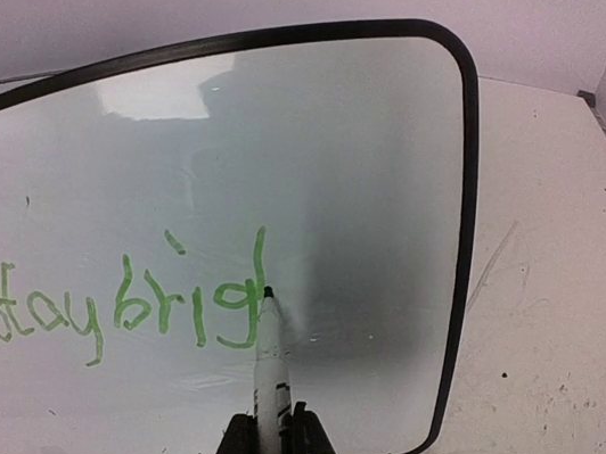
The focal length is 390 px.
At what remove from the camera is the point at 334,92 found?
11.3 cm

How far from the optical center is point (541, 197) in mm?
330

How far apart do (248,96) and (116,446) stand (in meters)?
0.182

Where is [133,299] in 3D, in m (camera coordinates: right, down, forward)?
(-0.063, 0.027, 0.134)

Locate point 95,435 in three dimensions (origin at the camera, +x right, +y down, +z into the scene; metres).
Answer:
(-0.106, 0.108, 0.162)

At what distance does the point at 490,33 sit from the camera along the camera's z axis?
452mm

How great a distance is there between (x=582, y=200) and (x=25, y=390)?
0.467 metres

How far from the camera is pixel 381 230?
5.19 inches

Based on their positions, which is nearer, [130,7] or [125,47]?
[130,7]

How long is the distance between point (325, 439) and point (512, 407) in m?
0.208

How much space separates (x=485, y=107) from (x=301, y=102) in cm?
39.3

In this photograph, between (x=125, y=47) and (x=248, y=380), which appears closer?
(x=248, y=380)

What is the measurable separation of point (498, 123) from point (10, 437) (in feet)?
1.715

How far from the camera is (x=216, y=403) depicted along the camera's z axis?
15.6 centimetres

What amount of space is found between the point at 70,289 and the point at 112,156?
0.057 meters

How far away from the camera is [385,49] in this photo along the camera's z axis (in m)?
0.109

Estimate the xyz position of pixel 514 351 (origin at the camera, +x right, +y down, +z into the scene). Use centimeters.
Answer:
(15.1, 8.6, 24.2)

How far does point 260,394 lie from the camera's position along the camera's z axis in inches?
3.70

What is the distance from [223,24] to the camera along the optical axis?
51.9cm

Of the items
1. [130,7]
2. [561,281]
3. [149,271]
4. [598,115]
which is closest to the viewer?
[149,271]

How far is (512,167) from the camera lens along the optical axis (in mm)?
356

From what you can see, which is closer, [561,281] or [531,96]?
[561,281]

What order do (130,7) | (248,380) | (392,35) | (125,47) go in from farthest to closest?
(125,47)
(130,7)
(248,380)
(392,35)
